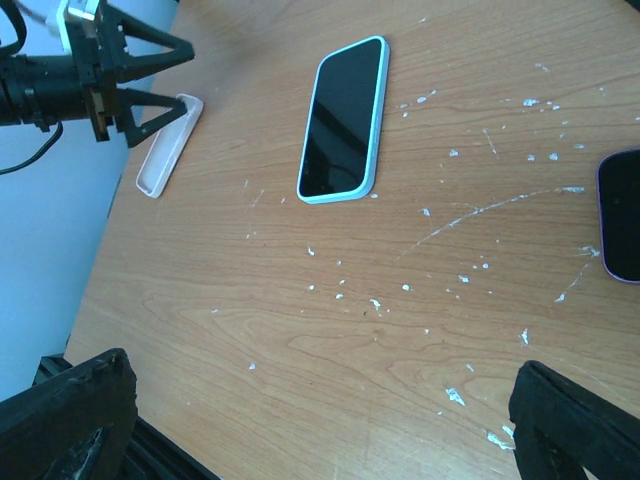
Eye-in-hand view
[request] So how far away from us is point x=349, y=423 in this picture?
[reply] Roughly 0.271 meters from the viewpoint.
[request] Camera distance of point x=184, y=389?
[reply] That's 0.395 meters.
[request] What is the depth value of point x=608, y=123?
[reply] 0.222 meters, roughly.
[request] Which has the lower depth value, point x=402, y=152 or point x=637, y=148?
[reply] Point x=637, y=148, it seems.
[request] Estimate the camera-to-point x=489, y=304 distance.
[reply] It's about 0.236 meters away.
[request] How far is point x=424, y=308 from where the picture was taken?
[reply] Close to 0.261 meters.
